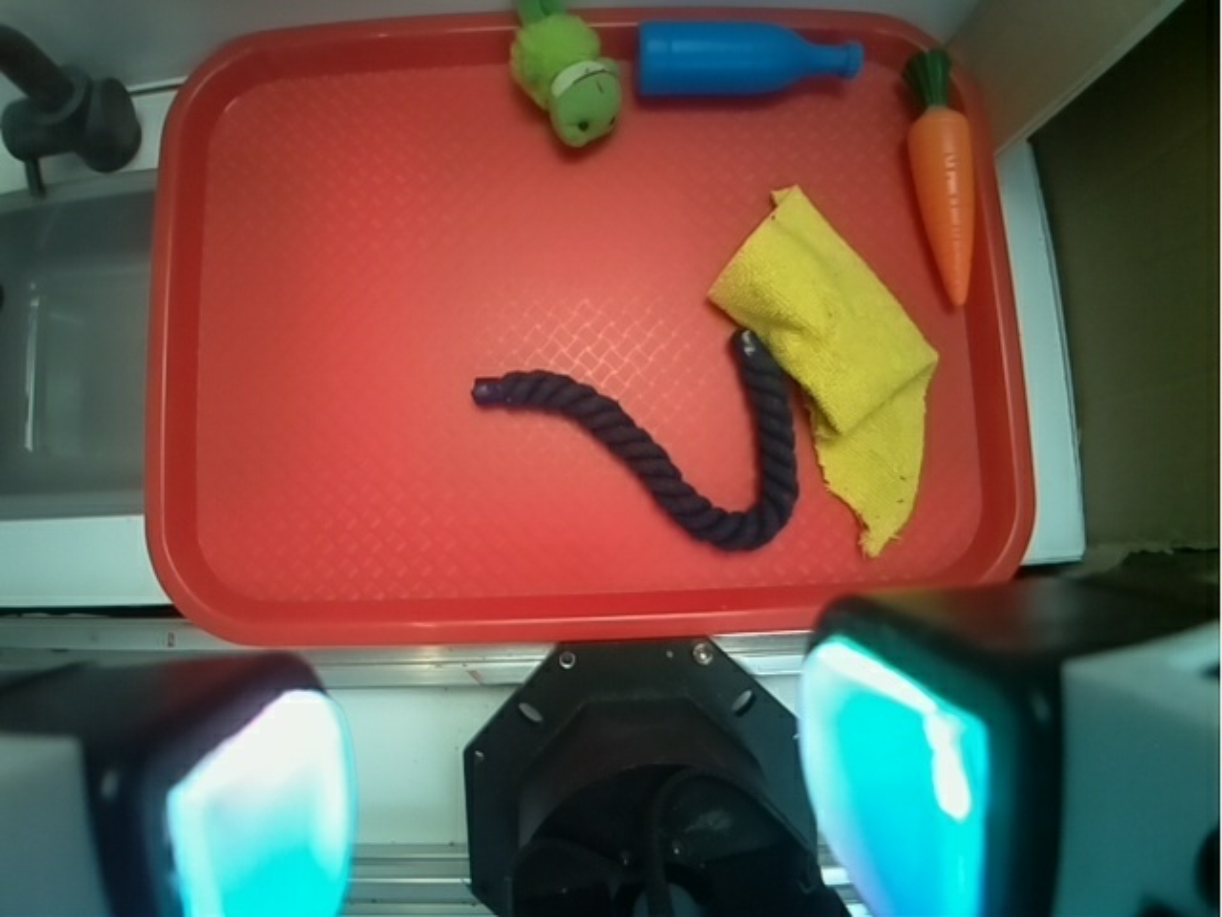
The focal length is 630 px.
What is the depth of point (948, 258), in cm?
28.6
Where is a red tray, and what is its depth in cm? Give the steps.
Pixel: (346, 480)
Endpoints: (149, 339), (1014, 310)
Apparent span = √((1014 - 149)² + (339 - 310)²) = 865 px
Physical span ≈ 40.3 cm
Distance = focal length · physical span / apparent span = 630 · 40.3 / 865 = 29.4 cm
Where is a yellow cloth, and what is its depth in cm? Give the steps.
Pixel: (850, 344)
Endpoints: (761, 223), (917, 481)
Apparent span = √((917 - 761)² + (481 - 223)²) = 301 px
Physical span ≈ 13.5 cm
Distance = focal length · physical span / apparent span = 630 · 13.5 / 301 = 28.3 cm
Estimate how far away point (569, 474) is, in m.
0.288
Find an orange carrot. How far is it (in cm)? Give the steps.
Pixel: (940, 170)
Endpoints: (913, 180), (972, 175)
Apparent span = √((972 - 913)² + (180 - 175)²) = 59 px
Physical span ≈ 2.6 cm
Distance = focal length · physical span / apparent span = 630 · 2.6 / 59 = 27.8 cm
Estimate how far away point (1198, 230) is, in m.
0.220
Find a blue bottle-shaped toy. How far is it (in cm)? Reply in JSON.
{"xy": [745, 58], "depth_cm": 28.1}
